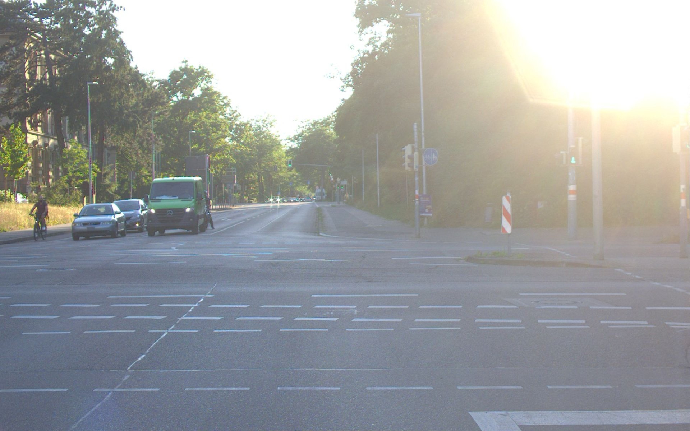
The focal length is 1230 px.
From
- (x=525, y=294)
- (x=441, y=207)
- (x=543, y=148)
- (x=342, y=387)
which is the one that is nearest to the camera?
(x=342, y=387)

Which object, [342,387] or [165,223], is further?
[165,223]

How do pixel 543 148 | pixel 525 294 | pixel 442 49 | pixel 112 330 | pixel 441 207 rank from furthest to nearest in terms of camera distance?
pixel 442 49 → pixel 441 207 → pixel 543 148 → pixel 525 294 → pixel 112 330

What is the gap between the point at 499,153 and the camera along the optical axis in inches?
1862

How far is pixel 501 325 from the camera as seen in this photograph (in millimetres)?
14043

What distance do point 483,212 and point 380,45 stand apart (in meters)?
14.2

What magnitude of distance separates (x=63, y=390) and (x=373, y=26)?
44780 mm

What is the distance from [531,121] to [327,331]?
32371 mm

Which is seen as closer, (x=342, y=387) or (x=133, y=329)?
(x=342, y=387)

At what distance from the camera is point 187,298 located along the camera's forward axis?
1785 centimetres

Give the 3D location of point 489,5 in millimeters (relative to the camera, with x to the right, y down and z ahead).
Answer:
(6169, -8577, 51736)

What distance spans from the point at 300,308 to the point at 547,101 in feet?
95.0

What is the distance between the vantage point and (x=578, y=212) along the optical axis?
45.0m

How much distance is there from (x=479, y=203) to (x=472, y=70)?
18.0 ft

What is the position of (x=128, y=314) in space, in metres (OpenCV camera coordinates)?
(-2.71, 1.30, 15.57)

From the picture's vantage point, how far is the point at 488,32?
48025 mm

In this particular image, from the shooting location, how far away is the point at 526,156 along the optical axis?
46.4 m

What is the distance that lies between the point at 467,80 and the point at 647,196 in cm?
1247

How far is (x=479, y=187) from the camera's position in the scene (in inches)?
1896

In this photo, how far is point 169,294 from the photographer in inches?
727

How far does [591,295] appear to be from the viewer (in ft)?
58.0

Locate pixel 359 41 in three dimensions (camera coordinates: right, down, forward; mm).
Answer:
(775, -7876, 57639)

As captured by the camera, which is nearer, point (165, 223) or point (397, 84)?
point (165, 223)
